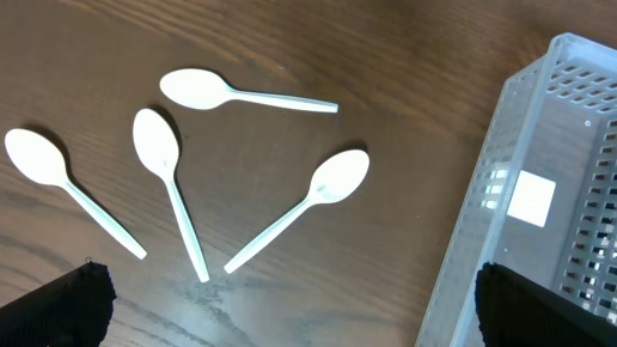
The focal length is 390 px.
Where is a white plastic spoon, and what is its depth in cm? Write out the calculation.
Location: (156, 140)
Edges: (144, 108), (201, 281)
Apparent size = √((201 − 144)² + (281 − 108)²) = 182 px
Physical size ≈ 17.0 cm
Distance = focal length × physical size / apparent size = 390 × 17.0 / 182 = 36.4 cm
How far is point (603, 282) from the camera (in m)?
0.315
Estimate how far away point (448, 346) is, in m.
0.294
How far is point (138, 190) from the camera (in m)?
0.367
